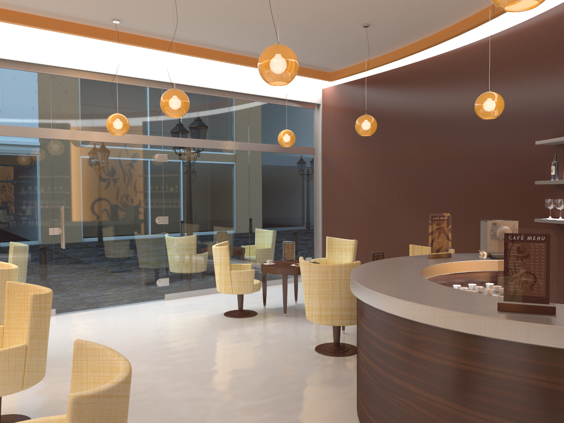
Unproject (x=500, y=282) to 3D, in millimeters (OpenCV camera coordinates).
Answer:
(1093, 357, 2444)

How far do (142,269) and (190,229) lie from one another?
101 cm

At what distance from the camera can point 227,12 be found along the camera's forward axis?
6.16 meters

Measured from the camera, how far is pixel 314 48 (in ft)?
25.2

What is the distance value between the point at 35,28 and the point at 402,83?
5.46m

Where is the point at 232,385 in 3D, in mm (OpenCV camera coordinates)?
(-437, 1546, 4333)

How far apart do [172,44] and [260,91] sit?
196cm

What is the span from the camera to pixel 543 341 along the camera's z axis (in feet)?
7.17

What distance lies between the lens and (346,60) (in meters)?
8.37

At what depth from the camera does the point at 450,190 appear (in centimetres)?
720

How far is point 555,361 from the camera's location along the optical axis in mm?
2209

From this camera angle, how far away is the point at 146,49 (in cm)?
730

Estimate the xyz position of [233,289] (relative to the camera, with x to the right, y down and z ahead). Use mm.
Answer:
(-661, 1057, 6622)

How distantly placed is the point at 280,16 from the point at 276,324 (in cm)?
400

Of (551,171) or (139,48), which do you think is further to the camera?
(139,48)

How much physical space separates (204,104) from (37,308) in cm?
547

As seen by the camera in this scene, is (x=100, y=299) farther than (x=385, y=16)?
Yes

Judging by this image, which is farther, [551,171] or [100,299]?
[100,299]

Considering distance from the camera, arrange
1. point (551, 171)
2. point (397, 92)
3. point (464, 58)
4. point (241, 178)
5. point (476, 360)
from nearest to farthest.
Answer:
point (476, 360), point (551, 171), point (464, 58), point (397, 92), point (241, 178)

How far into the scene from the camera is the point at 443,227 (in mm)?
4516

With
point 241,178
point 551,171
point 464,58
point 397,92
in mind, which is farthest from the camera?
point 241,178

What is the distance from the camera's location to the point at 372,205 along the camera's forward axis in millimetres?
8665

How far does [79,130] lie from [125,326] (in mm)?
2903
